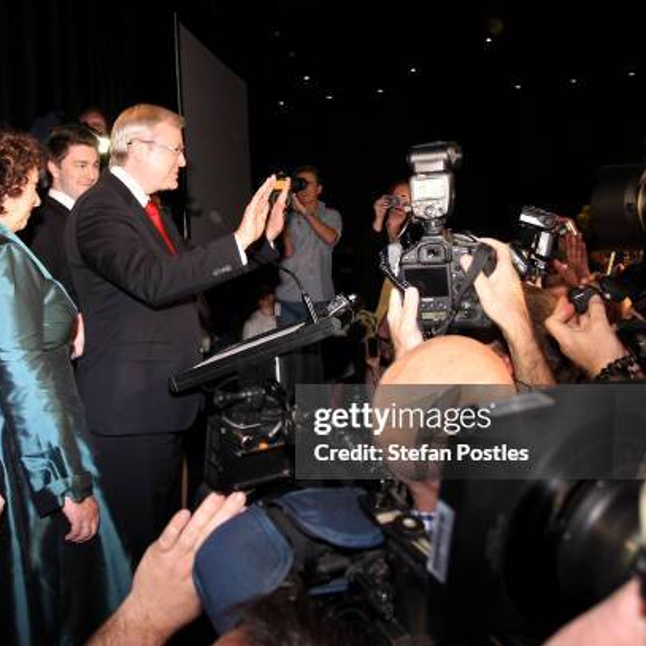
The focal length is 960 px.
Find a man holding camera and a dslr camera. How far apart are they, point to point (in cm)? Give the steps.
Man holding camera: at (307, 267), depth ~ 473.8 cm
Dslr camera: at (440, 246), depth ~ 160.7 cm
Offset in the image plane ~ 18.0 cm
Depth offset = 473.8 - 160.7 = 313.1 cm
Straight-line distance = sqrt(offset in the image plane**2 + depth offset**2) = sqrt(18.0**2 + 313.1**2) = 313.6 cm
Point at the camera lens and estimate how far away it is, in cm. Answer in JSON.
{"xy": [642, 207], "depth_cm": 131.6}
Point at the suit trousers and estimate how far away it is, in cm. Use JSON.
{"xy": [140, 484], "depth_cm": 226.3}
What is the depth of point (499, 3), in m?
6.272
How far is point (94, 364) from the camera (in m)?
2.282
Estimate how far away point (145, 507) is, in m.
2.273
